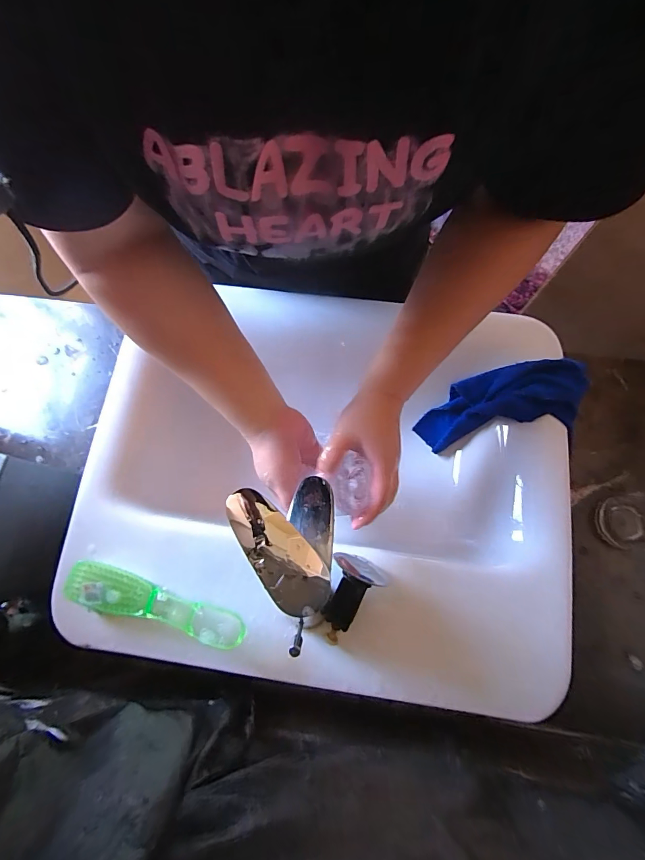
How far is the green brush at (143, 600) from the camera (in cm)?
37.9
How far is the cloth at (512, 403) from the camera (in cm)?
48.3
